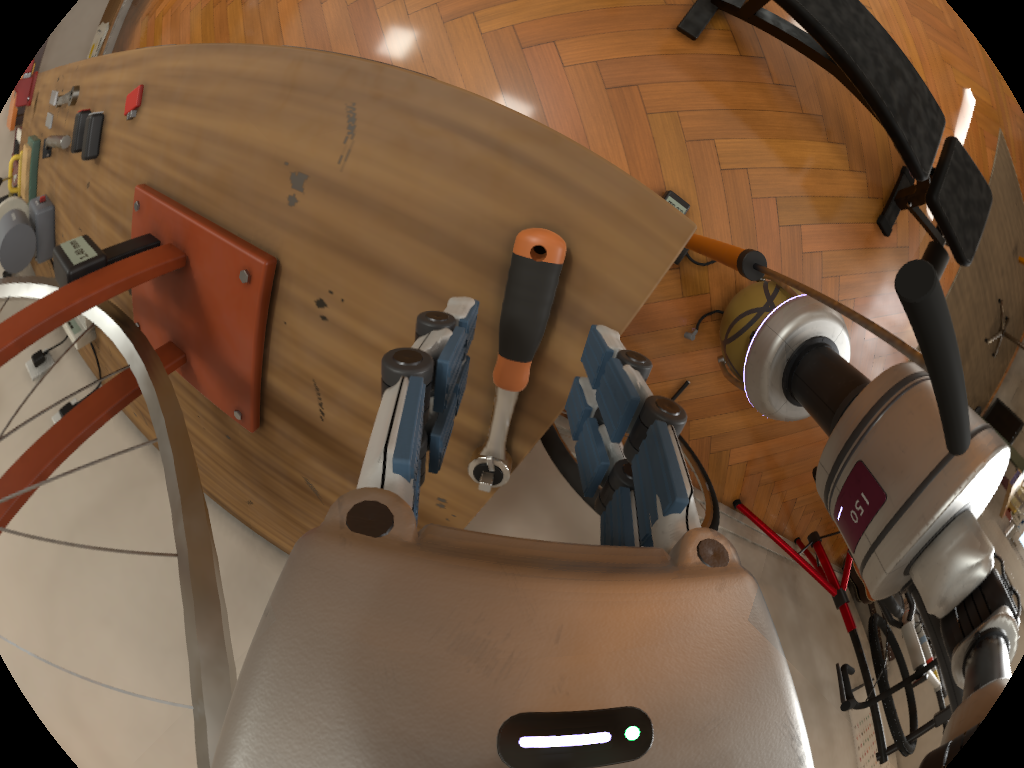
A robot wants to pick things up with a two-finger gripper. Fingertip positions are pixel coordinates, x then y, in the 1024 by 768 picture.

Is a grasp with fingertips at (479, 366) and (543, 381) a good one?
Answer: Yes

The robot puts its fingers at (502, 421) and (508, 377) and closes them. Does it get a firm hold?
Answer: No

